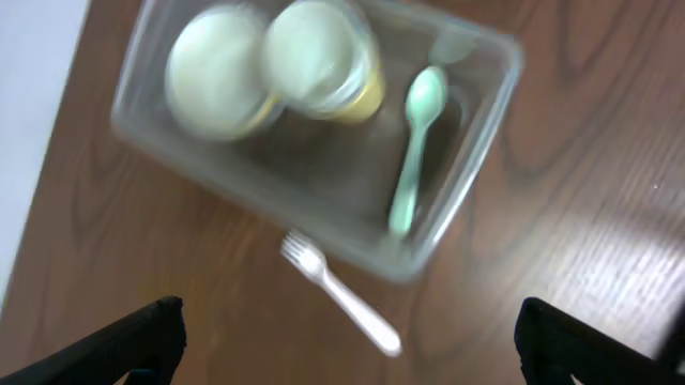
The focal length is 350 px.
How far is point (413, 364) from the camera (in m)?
0.348
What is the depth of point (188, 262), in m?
0.413
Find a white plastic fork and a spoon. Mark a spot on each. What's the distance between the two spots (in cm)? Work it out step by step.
White plastic fork: pixel (301, 251), depth ≈ 37.4 cm
Spoon: pixel (426, 97), depth ≈ 32.4 cm
Difference across the image ≈ 19.5 cm
Depth difference = 37.4 - 32.4 = 5.0 cm
Total distance = √(difference across the image² + depth difference²) = √(19.5² + 5.0²) = 20.1 cm
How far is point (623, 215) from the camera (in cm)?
29.6
